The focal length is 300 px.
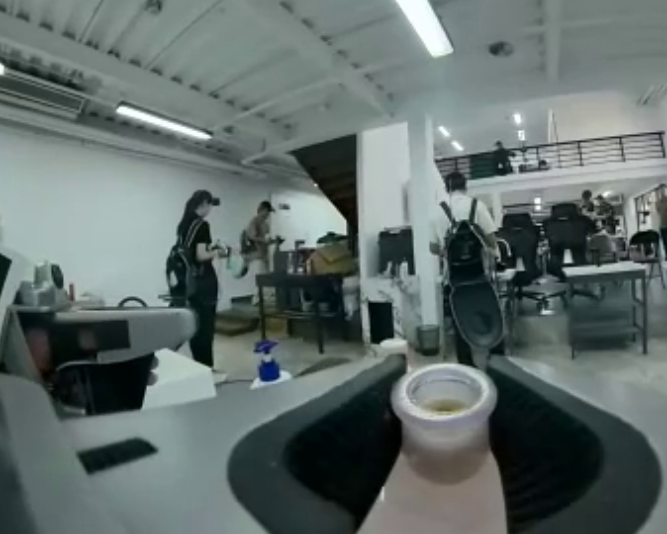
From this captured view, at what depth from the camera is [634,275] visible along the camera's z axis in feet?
5.901

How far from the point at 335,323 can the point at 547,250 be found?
3.002 meters

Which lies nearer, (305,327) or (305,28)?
(305,28)

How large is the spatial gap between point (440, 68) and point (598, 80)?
1.892 metres

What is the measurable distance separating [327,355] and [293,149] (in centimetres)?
326.7

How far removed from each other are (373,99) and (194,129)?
2512 millimetres

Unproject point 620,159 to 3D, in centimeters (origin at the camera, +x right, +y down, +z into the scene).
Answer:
(524.1, -192.5, 361.3)

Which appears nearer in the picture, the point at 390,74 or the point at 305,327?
the point at 390,74

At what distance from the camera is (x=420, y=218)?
3.415m

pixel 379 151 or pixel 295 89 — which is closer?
pixel 295 89

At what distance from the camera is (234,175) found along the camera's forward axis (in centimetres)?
598.8

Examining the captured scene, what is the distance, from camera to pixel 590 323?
240.6 cm

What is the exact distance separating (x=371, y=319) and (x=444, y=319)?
98.2cm

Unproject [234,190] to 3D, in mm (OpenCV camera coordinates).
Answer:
(-1982, -1425, 6021)

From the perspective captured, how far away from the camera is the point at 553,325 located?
110.56 inches

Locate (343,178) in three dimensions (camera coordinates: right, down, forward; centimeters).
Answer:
(12.5, -149.3, 509.4)

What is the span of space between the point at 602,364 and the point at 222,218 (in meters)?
6.199

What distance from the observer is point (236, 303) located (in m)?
6.047

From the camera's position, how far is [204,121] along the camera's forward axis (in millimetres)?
4090

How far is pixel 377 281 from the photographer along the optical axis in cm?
323.8

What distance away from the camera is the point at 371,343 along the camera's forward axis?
3351 millimetres
